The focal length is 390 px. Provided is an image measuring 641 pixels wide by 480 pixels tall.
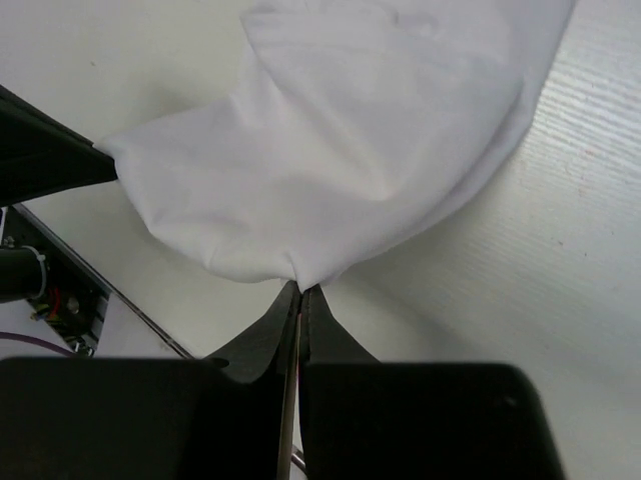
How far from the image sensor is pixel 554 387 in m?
0.233

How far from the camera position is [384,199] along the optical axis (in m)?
0.213

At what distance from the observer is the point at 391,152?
223mm

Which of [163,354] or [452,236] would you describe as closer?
[452,236]

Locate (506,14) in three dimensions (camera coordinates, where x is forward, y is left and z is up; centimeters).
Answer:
(22.4, -10.7, 13.4)

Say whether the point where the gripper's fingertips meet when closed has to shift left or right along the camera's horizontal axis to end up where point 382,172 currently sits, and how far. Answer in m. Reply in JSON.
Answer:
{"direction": "right", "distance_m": 0.041}

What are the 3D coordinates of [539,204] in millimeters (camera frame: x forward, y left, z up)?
(227, -127, 24)

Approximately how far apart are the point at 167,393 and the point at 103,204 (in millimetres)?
454

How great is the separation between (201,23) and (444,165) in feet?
0.832

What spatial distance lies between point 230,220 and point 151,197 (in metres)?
0.054

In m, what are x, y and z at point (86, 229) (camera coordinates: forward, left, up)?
(0.442, 0.266, 0.019)

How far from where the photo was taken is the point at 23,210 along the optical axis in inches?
19.61

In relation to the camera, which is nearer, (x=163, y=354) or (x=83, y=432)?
(x=83, y=432)

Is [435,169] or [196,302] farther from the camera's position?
[196,302]

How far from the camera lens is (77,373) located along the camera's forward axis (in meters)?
0.033

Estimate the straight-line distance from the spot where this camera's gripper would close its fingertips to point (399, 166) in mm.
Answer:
104

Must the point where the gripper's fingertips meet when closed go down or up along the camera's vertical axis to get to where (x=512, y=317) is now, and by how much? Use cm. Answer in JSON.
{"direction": "down", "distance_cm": 2.8}

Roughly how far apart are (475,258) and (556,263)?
45 mm

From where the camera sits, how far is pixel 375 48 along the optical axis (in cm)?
24.5

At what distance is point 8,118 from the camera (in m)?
0.207

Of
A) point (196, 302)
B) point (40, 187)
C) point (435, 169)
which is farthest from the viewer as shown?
point (196, 302)

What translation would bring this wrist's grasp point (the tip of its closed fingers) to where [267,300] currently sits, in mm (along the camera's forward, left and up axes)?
(179, 38, -29)

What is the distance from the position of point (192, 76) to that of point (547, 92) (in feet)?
0.912

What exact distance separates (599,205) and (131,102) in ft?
1.309

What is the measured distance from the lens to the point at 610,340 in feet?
0.712

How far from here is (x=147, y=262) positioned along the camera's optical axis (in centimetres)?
39.8

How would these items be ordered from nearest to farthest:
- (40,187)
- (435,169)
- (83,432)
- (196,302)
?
(83,432)
(435,169)
(40,187)
(196,302)
